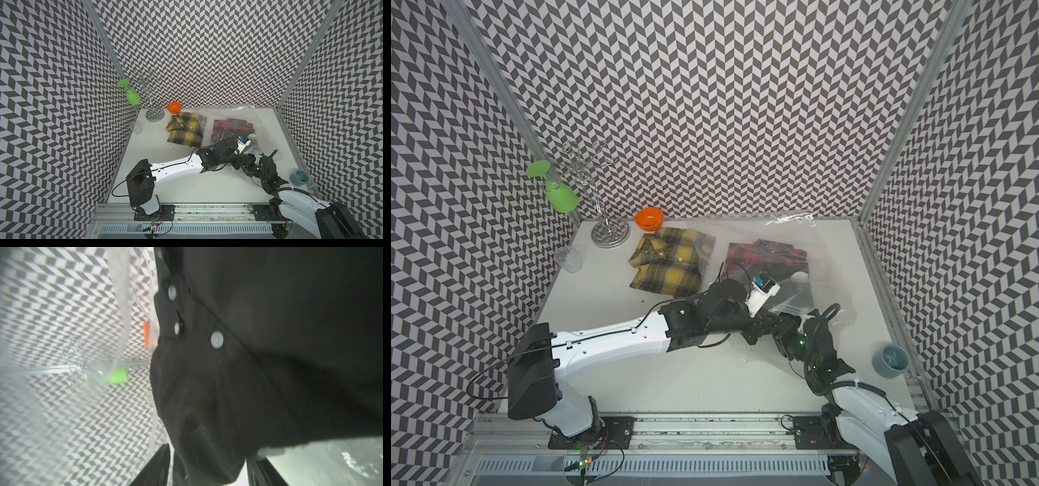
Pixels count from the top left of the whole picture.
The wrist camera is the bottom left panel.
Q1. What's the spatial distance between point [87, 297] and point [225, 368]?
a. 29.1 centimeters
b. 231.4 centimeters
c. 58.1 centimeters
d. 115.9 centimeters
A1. c

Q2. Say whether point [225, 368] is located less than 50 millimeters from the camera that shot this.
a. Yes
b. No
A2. b

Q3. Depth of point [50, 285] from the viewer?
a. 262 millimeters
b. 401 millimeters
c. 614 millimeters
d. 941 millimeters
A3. b

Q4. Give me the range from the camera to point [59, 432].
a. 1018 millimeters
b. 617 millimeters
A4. b

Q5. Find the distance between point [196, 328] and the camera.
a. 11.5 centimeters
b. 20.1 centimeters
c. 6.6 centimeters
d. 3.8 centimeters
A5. a

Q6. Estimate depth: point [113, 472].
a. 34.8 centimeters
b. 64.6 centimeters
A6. b

